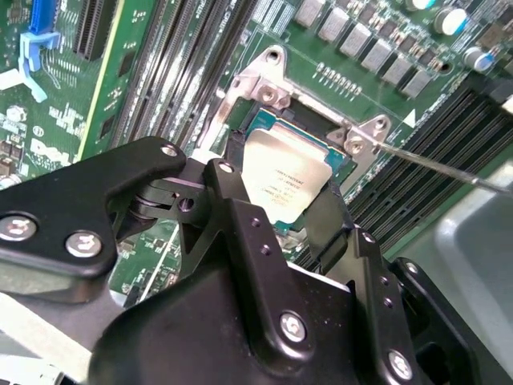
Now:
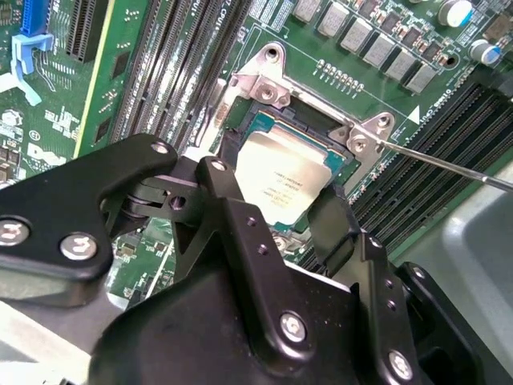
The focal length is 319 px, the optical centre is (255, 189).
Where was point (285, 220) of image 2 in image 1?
[286, 218]
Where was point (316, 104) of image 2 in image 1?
[315, 106]
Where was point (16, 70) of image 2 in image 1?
[23, 67]
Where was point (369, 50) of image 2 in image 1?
[367, 55]
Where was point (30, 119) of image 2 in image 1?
[34, 115]
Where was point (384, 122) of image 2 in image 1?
[380, 125]
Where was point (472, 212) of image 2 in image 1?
[464, 214]
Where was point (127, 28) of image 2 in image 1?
[133, 29]
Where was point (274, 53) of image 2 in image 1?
[275, 55]
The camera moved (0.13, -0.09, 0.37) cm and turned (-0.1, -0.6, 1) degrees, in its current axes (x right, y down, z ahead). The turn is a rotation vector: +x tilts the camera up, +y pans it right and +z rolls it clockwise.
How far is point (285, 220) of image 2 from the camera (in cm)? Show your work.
Match in image 1: (286, 218)
Lens distortion: small
With the camera's turn undone = (286, 218) rotated by (0.1, 0.6, -1) degrees = (290, 217)
Shift in x = 290 - 285 = 5 px, too small to triangulate
Depth by eye ≈ 16.2 cm
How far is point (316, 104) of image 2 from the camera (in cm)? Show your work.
Match in image 1: (315, 106)
Lens distortion: small
With the camera's turn undone = (315, 106) rotated by (0.1, 0.6, -1) degrees = (317, 104)
Shift in x = 317 - 316 = 1 px, too small to triangulate
Depth by eye ≈ 13.1 cm
